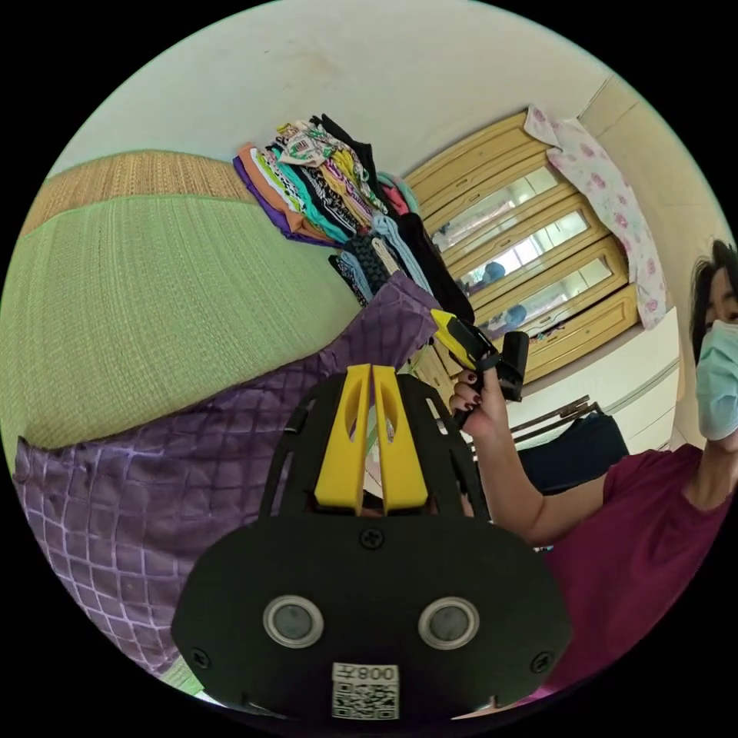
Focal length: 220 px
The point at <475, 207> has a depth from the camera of 1.409 metres.
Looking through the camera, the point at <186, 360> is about 0.300 metres away.
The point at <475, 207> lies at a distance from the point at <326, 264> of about 1.592 metres.
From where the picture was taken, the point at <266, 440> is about 0.335 metres away.
